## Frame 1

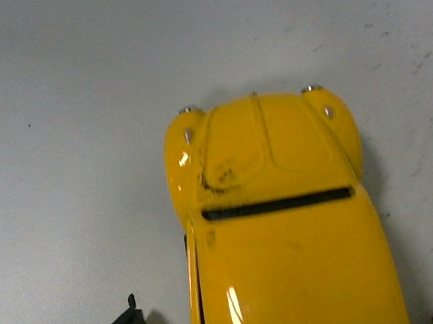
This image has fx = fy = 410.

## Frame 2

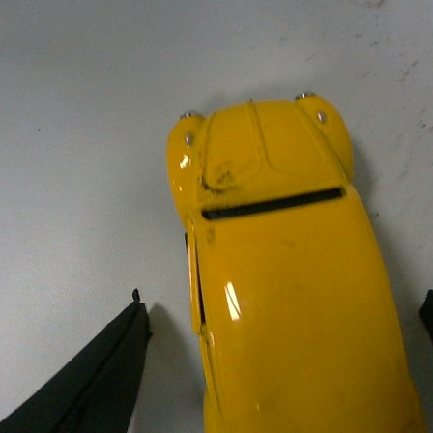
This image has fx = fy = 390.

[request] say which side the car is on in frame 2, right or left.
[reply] Right.
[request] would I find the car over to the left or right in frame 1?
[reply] Right.
